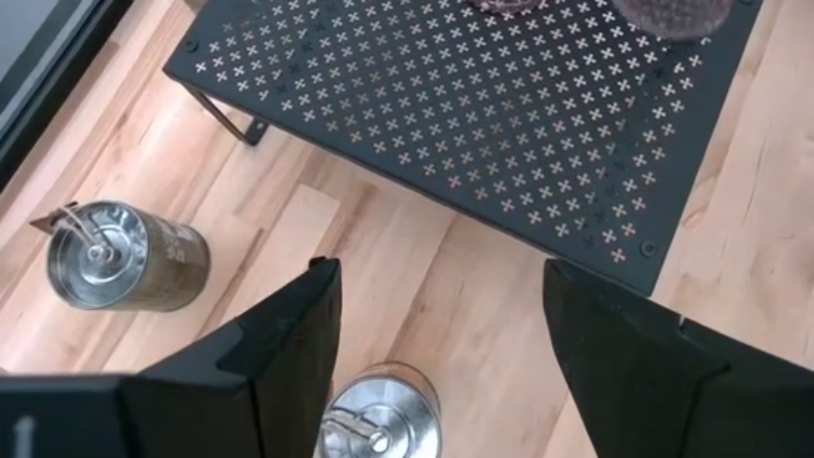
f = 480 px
Prompt: I'm trying to aim at the silvery holder at pixel (375, 418) — tell me the sideways and up/down shift.
[A] 0.027 meters to the right / 0.166 meters up [B] 0.027 meters to the left / 0.166 meters down [C] 0.027 meters to the right / 0.166 meters down [D] 0.027 meters to the left / 0.166 meters up
Response: [B]

Prompt: Along the approach direction, how far must the gripper still advance to reach the silvery holder at pixel (375, 418)?
[A] 0.193 meters [B] 0.129 meters
Response: [B]

